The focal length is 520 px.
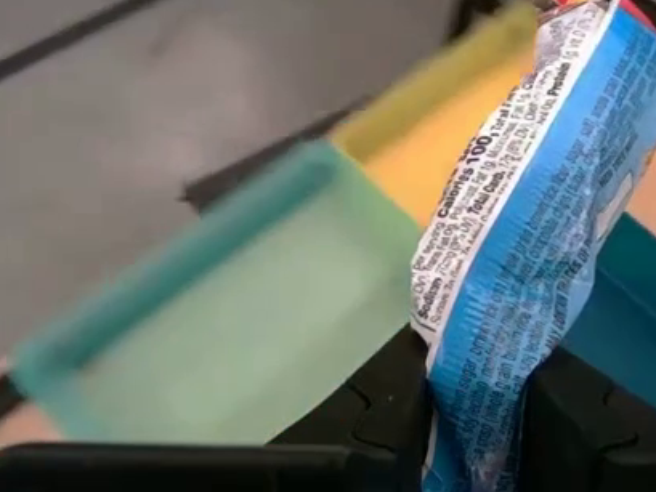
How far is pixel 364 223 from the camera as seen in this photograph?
442 millimetres

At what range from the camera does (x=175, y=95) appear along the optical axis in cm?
157.3

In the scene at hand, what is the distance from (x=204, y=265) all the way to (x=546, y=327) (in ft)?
1.156

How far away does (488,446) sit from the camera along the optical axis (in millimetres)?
78

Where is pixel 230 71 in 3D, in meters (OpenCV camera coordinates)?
(-0.291, -0.529, 1.622)

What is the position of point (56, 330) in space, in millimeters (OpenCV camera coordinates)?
(-163, 52, 337)

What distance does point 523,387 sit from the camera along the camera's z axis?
74 millimetres

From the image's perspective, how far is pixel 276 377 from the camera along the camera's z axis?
386 millimetres

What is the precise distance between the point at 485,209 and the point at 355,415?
4.1cm

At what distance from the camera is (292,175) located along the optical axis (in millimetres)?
402

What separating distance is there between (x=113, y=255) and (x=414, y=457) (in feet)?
4.503

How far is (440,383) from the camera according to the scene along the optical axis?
0.080 meters

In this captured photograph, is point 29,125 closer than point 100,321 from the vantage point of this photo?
No

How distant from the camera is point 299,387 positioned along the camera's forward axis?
383mm

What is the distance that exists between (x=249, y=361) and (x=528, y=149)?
1.100 ft

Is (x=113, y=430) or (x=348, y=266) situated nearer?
(x=113, y=430)

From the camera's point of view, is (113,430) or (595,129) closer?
(595,129)
